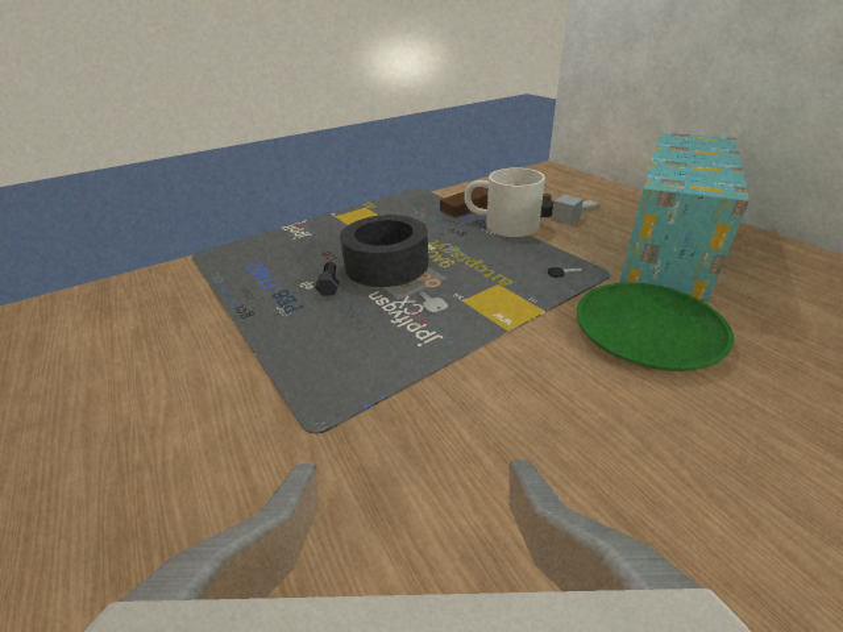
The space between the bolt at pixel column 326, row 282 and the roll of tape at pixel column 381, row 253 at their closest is 0.4 in.
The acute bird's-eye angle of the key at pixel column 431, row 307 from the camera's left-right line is 61°.
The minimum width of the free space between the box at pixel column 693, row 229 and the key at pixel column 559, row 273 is 1.8 in.
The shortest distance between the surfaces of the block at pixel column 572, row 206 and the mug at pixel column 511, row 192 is 1.0 in.
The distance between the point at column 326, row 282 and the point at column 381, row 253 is 2.9 in.
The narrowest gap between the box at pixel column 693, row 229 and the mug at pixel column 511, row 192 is 5.1 in.
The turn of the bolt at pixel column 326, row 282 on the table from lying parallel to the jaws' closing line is 87°.
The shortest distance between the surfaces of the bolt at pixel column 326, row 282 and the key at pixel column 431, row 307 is 3.8 in.
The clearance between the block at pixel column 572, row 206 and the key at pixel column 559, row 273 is 5.5 in.
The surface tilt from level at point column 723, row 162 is 0°.
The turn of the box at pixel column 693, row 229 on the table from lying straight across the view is 63°.
